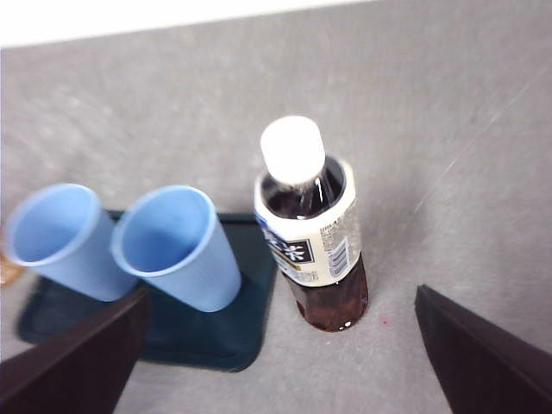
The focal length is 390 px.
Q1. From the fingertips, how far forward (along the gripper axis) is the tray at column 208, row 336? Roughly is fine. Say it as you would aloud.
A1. seven inches

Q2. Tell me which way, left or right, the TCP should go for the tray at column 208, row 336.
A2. left

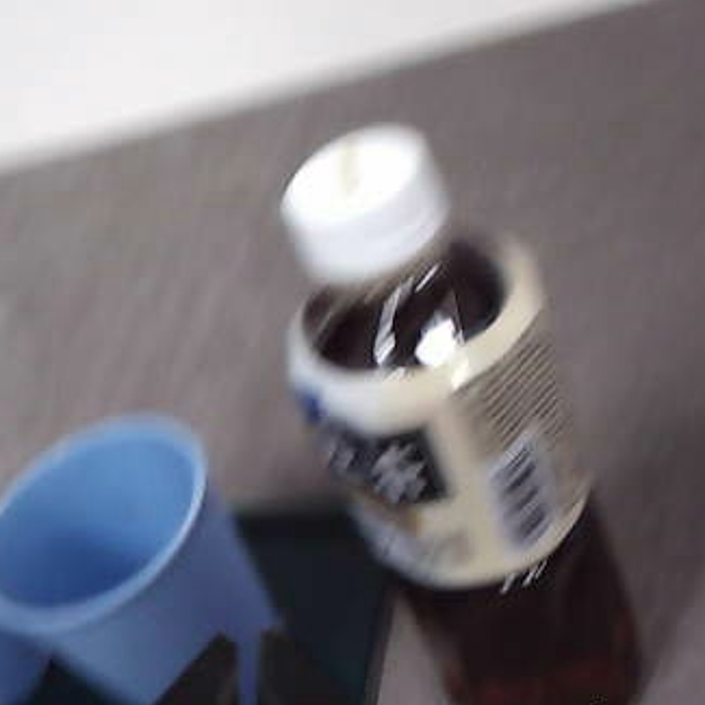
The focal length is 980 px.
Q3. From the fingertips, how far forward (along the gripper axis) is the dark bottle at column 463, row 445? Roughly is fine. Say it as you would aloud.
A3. three inches

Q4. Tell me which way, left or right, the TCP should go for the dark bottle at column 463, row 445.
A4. right

